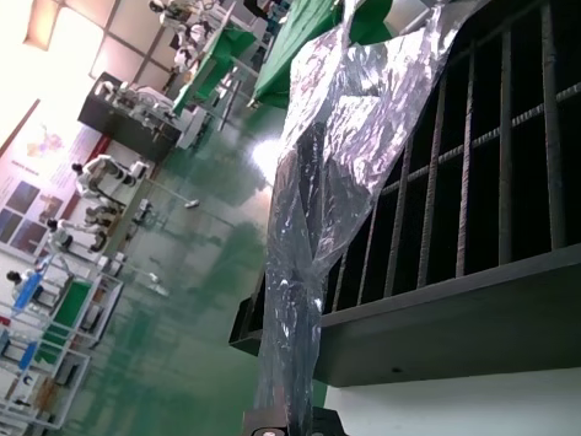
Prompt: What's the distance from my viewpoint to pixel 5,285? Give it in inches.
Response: 245.4 in

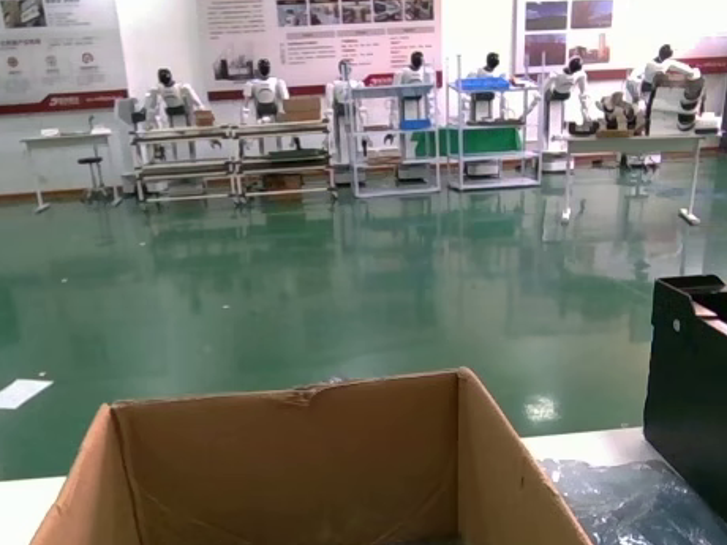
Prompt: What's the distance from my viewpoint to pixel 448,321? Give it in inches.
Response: 120.9 in

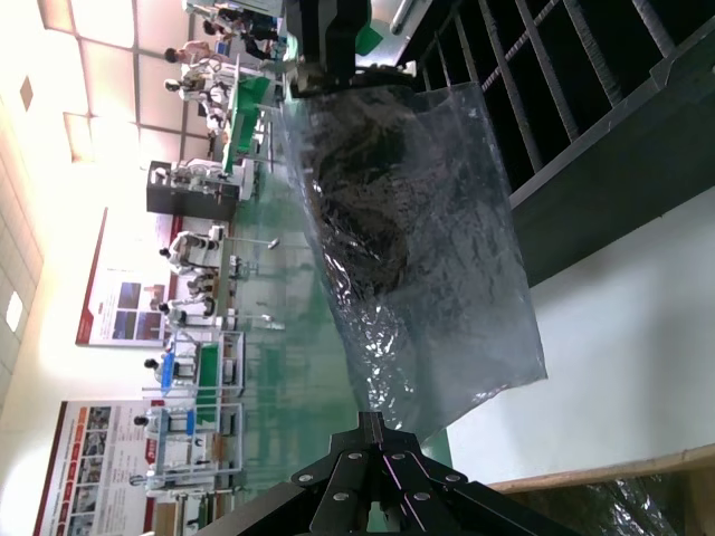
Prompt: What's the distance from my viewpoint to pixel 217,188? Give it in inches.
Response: 258.3 in

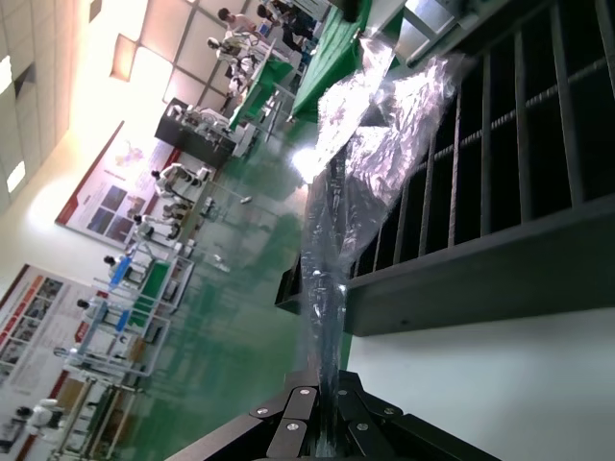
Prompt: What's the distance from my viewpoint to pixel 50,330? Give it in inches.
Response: 235.3 in

